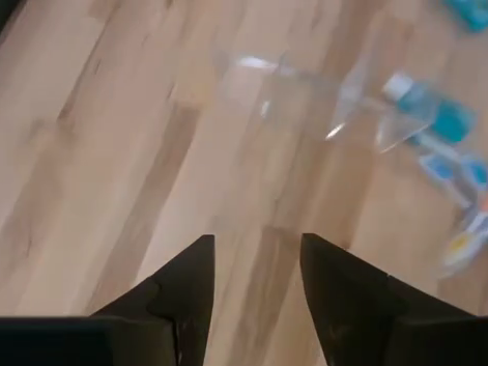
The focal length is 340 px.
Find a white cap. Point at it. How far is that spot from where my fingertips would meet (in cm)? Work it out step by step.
Where the fingertips would meet: pixel (262, 248), depth ~ 11.0 cm
White cap: pixel (400, 83), depth ~ 34.2 cm
Forward = object depth - fingertip depth = 34.2 - 11.0 = 23.2 cm
Right of the fingertips ~ 16.4 cm
Down from the fingertips ~ -12.8 cm
Total distance = sqrt(forward**2 + right**2 + down**2) = sqrt(23.2**2 + 16.4**2 + (-12.8)**2) = 31.2 cm
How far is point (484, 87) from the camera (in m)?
0.349
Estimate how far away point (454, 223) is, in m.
0.319
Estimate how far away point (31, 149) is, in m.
0.319
